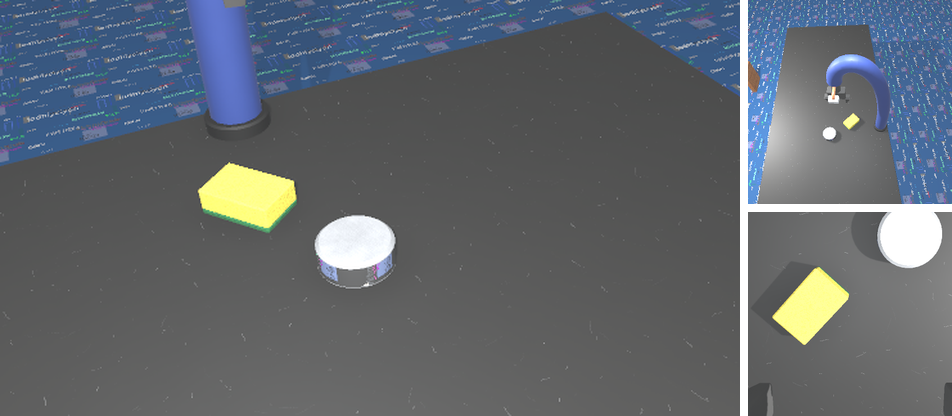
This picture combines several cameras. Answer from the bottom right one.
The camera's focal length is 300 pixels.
Question: The surface at column 838, row 231 and the sponge at column 811, row 305: distance?
Options: 4.4 inches | 6.9 inches | 2.8 inches | 10.7 inches
Answer: 4.4 inches

Question: please estimate depth for the sponge at column 811, row 305
Options: 16.5 inches | 32.0 inches
Answer: 16.5 inches

Question: The can at column 909, row 235 is how far from the camera?
Options: 5.6 inches | 15.3 inches | 9.2 inches
Answer: 15.3 inches

Question: Depth estimate for the surface at column 803, row 337, please.
Options: 11.3 inches | 17.0 inches
Answer: 17.0 inches

Question: Depth estimate for the surface at column 853, row 252, please.
Options: 7.8 inches | 81.5 inches | 37.2 inches | 17.0 inches
Answer: 17.0 inches

Question: Give the 3D distance separating the surface at column 823, row 347 and the can at column 909, row 235.
Options: 2.0 inches | 8.3 inches | 1.0 inches | 4.1 inches
Answer: 8.3 inches

Question: does the surface at column 927, row 313 exceed 26 inches in distance from the camera
Options: No | Yes
Answer: No

